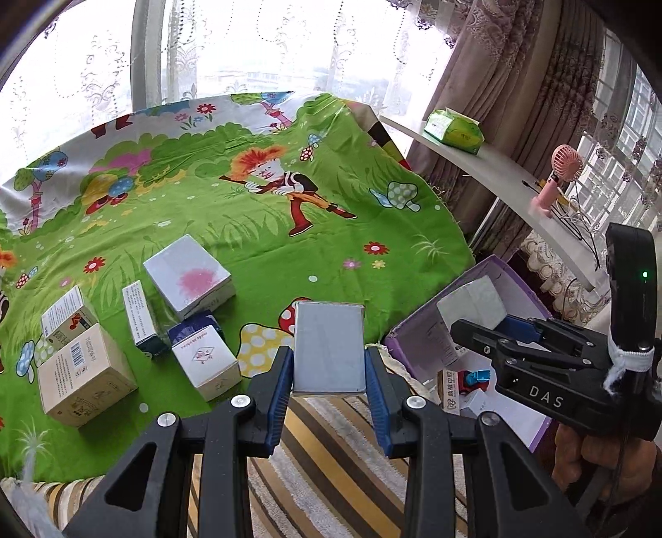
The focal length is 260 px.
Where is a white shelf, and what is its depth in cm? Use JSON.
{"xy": [496, 174], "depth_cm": 47.9}
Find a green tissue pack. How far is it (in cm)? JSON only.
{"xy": [455, 128], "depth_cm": 47.2}
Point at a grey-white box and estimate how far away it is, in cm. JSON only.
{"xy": [328, 347], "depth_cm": 10.9}
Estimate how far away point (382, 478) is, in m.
0.11
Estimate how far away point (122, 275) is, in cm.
24.7
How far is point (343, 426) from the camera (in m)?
0.14
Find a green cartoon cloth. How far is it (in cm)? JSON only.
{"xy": [269, 231], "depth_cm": 33.3}
